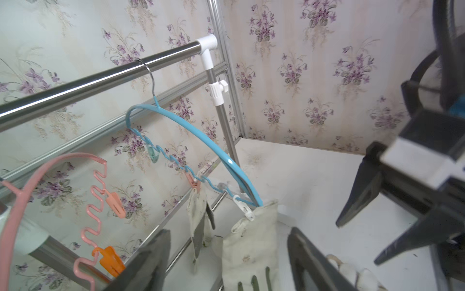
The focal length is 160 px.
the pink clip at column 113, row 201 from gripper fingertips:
362 mm
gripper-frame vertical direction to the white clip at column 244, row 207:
down
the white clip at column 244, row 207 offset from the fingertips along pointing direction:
169 mm
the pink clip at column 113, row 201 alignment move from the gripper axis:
left by 248 mm, then down by 174 mm
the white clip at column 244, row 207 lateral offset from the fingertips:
right by 29 mm
